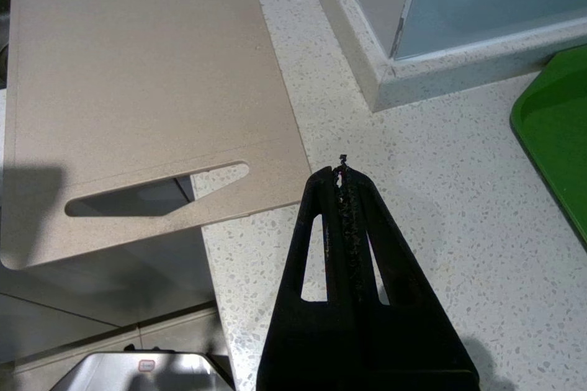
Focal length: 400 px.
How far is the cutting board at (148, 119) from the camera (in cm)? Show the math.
True size ≈ 24.0 cm
Endpoints: (6, 119), (294, 119)
Size in pixels = 294 - 6 = 288 px
Depth = focal length × true size / size in pixels = 400 × 24.0 / 288 = 33.3 cm
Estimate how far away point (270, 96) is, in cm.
34.4
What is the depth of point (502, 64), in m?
0.349
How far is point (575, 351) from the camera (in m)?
0.268
